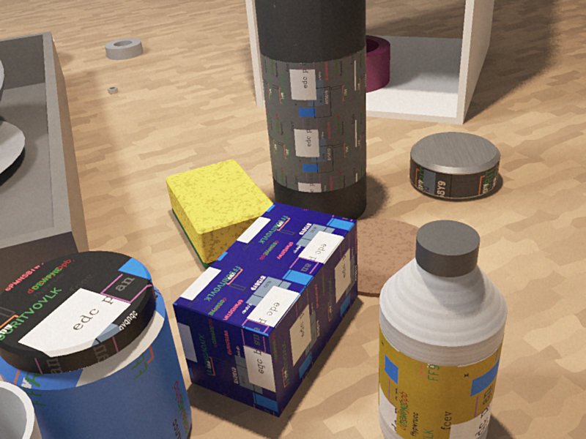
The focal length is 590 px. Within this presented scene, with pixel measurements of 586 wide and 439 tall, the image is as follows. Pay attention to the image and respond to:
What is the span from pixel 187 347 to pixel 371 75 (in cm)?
50.9

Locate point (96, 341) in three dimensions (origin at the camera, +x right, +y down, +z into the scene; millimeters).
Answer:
(-92, 57, 278)

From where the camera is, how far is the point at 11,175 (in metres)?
0.668

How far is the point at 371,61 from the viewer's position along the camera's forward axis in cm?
76.3

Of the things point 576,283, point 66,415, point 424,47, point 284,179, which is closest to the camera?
point 66,415

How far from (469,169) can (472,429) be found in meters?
0.282

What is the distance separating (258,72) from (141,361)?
0.534 meters

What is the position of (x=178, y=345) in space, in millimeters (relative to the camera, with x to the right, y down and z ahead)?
(-83, 91, 428)

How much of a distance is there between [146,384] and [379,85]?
58.3cm

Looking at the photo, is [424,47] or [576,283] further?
[424,47]

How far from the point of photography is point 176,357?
337mm

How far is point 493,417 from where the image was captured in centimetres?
35.9

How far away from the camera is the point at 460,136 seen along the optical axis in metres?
0.599

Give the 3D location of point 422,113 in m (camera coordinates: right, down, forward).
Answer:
(0.156, -0.128, 0.717)

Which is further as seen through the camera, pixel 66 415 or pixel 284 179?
pixel 284 179

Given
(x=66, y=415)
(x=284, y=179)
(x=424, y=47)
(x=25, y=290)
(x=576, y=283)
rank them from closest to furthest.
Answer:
(x=66, y=415), (x=25, y=290), (x=576, y=283), (x=284, y=179), (x=424, y=47)

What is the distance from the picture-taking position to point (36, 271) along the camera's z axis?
0.326 metres

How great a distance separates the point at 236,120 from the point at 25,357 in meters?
0.524

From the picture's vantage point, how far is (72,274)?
321 millimetres

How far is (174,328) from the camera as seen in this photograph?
17.48 inches

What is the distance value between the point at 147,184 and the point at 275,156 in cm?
18.0

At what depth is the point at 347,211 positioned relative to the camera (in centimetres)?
53.6

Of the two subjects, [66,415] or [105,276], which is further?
[105,276]
